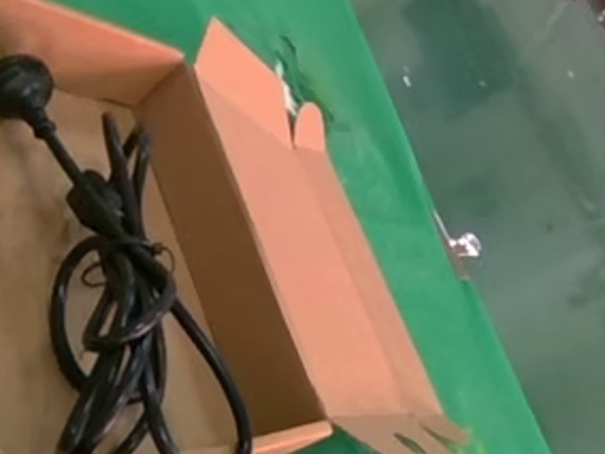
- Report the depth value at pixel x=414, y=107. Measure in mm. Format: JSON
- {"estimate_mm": 3488}
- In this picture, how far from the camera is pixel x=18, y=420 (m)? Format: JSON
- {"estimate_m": 0.355}
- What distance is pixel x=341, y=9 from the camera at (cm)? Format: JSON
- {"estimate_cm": 91.9}
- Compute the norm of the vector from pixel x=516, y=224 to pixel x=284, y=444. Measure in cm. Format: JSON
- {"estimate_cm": 343.5}
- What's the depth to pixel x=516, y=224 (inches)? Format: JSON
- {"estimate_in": 145.4}
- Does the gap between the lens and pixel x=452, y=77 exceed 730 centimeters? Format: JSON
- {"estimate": false}
